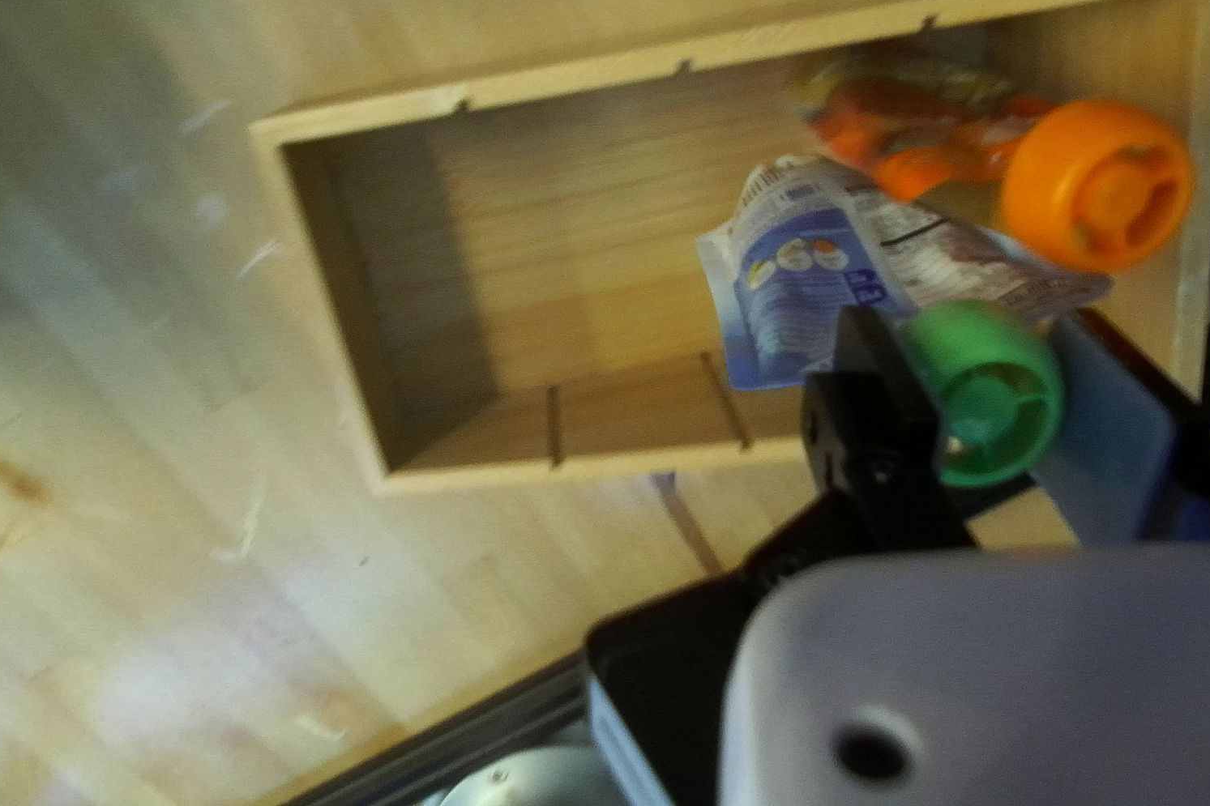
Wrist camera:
### Camera-wise, the box at (497, 197) or the orange cap at (1096, 185), which is closer?
the orange cap

### How much jaw opening does the orange cap at (1096, 185) require, in cm? Round it.
approx. 3 cm

